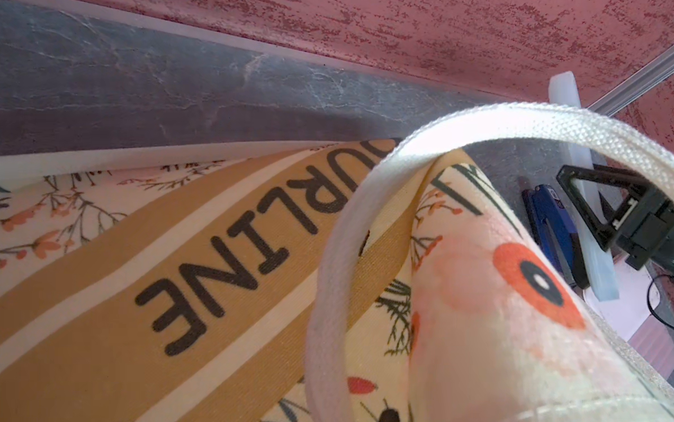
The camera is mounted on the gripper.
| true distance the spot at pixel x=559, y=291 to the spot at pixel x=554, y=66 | 63cm |
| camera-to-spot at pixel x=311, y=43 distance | 47cm |
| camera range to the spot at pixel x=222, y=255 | 20cm |
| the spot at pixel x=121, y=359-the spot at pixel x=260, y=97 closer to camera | The spot at pixel x=121, y=359 |
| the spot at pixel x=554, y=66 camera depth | 58cm |
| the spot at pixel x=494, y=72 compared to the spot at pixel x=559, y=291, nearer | The spot at pixel x=559, y=291 |
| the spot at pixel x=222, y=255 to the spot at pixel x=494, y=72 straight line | 53cm |
